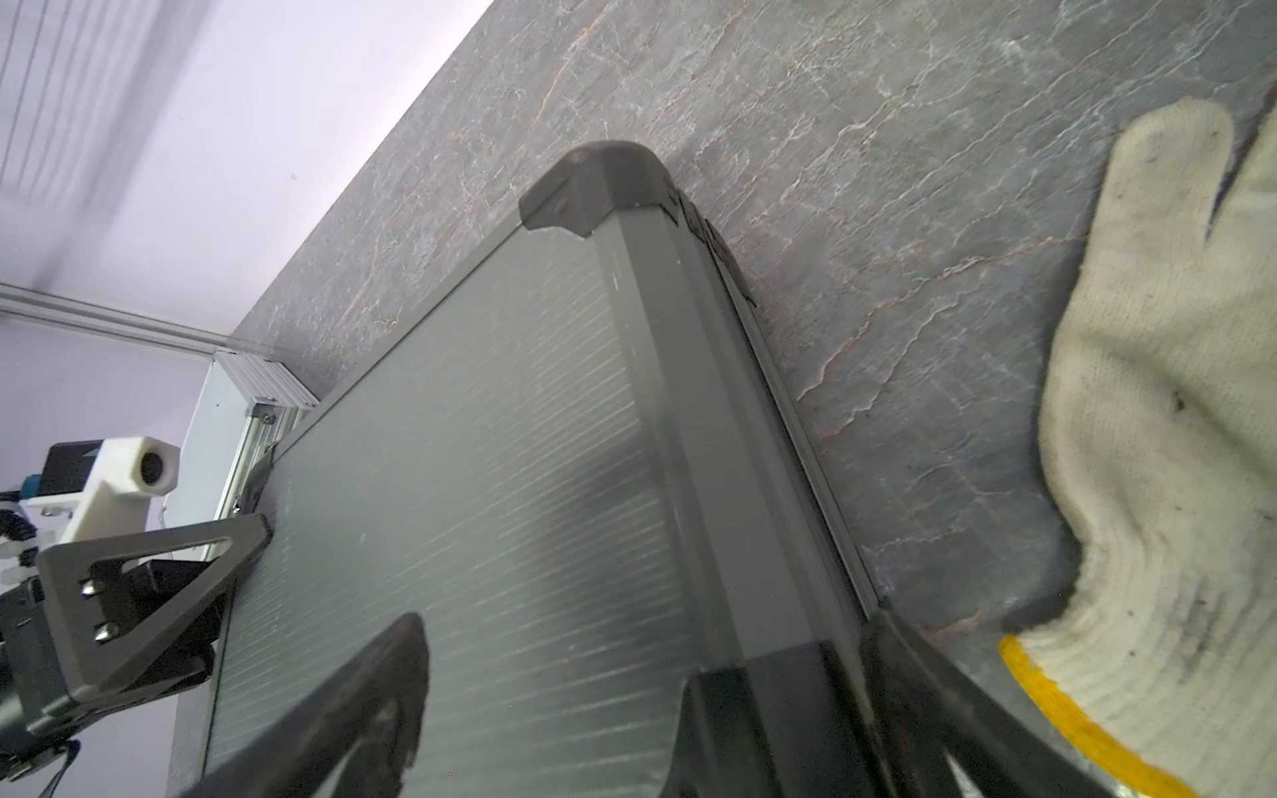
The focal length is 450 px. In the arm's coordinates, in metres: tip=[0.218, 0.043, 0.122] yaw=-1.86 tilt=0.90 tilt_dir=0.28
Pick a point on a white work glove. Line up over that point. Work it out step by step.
White work glove: at (1150, 674)
Where the gripper would land: (656, 638)
Offset right in the image ~ 0.096 m
Offset up in the image ~ -0.012 m
Image right, in the arm's axes = (cos(yaw), sin(yaw)) = (cos(-1.86), sin(-1.86)) = (-0.285, -0.958)
Image up, in the arm's axes = (-sin(yaw), cos(yaw)) = (0.958, -0.285)
Move = offset right * image right + offset up * image up = 0.096 * (-0.285, -0.958) + (-0.012) * (0.958, -0.285) = (-0.039, -0.089) m
New position = tip + move = (0.218, 0.043) + (-0.039, -0.089) = (0.179, -0.046) m
Length of the move = sqrt((-0.039)**2 + (-0.089)**2) = 0.097 m
Lined up before moving (within 0.02 m)? 0.097 >= 0.02, so no
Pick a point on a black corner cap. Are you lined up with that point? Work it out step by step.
Black corner cap: at (609, 175)
Where the gripper would land: (656, 638)
Offset right in the image ~ -0.020 m
Offset up in the image ~ 0.122 m
Image right, in the arm's axes = (cos(yaw), sin(yaw)) = (cos(-1.86), sin(-1.86)) = (-0.285, -0.958)
Image up, in the arm's axes = (-sin(yaw), cos(yaw)) = (0.958, -0.285)
Move = offset right * image right + offset up * image up = -0.020 * (-0.285, -0.958) + 0.122 * (0.958, -0.285) = (0.123, -0.016) m
New position = tip + move = (0.218, 0.043) + (0.123, -0.016) = (0.341, 0.027) m
Length of the move = sqrt(0.123**2 + (-0.016)**2) = 0.124 m
Lined up (within 0.02 m)? 0.124 >= 0.02, so no
